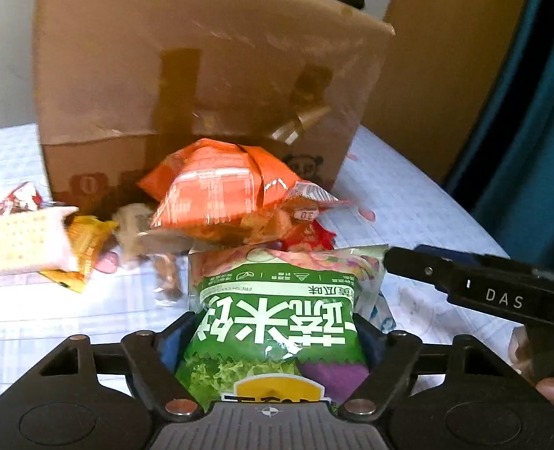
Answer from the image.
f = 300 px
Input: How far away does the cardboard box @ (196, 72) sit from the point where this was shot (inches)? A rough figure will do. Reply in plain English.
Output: It's 8 inches away.
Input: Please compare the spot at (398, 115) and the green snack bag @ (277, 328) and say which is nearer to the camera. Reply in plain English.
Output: Pretty sure it's the green snack bag @ (277, 328).
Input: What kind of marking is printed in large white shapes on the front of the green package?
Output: Characters
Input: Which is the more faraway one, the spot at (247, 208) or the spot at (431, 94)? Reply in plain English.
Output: Looks like the spot at (431, 94).
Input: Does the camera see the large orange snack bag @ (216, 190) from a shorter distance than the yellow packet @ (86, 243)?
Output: Yes
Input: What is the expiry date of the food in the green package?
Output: The photo doesn't show the expiry date, so I can't tell.
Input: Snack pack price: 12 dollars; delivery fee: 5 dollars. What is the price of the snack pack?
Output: 12 dollars
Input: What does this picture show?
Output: A black gripper is around a green package with white characters, with other colorful packets and a brown cardboard box on a light surface behind it.
